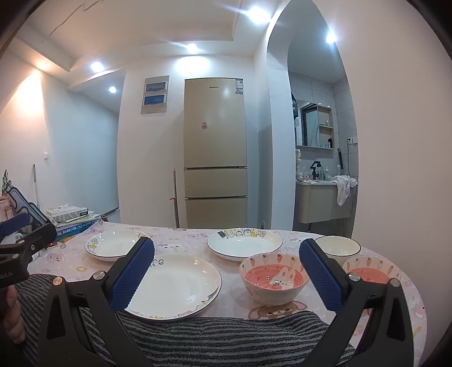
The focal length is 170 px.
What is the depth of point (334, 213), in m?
1.616
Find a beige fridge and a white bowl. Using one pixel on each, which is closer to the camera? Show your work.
Beige fridge: pixel (215, 179), depth ~ 140.3 cm
White bowl: pixel (338, 247), depth ~ 33.5 cm
Comparison: 33.5 < 140.3
Closer to the camera: white bowl
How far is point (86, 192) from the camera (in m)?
2.449
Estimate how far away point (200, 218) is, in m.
1.422
